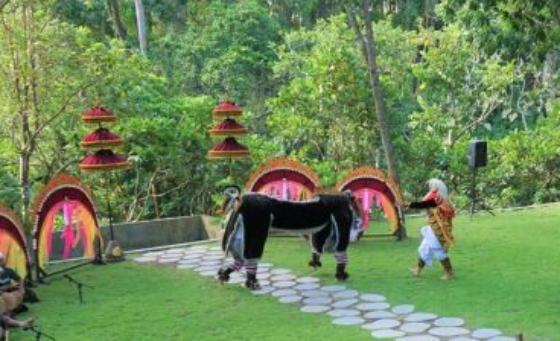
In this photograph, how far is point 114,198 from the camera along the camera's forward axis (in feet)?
56.4

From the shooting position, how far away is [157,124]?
16.8m

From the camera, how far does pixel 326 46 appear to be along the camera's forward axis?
65.5ft

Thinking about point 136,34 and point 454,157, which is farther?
point 136,34

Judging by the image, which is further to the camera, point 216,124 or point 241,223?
point 216,124

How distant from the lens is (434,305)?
369 inches

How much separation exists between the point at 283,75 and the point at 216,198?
9134 millimetres

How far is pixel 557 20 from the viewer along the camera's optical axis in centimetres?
1622

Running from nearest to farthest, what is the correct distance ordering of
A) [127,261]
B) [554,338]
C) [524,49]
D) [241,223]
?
1. [554,338]
2. [241,223]
3. [127,261]
4. [524,49]

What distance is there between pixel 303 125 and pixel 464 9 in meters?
4.61

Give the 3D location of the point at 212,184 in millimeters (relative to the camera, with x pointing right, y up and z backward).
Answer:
(-1559, -371, -17472)

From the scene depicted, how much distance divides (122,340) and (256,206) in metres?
2.83

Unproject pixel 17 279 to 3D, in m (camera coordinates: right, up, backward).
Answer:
(-3.61, -1.55, -10.52)

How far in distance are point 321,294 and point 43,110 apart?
23.0 ft

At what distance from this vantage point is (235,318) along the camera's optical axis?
30.7 ft

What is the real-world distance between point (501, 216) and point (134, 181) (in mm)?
8484

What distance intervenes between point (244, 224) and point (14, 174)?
6.70 m

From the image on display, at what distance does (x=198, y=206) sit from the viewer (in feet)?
57.7

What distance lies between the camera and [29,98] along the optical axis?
548 inches

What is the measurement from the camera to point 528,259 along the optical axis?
1159 centimetres

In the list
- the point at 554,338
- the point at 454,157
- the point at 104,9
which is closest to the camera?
the point at 554,338

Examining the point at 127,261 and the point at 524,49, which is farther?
the point at 524,49

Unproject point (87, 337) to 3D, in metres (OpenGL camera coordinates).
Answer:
(-2.32, -2.05, -9.01)
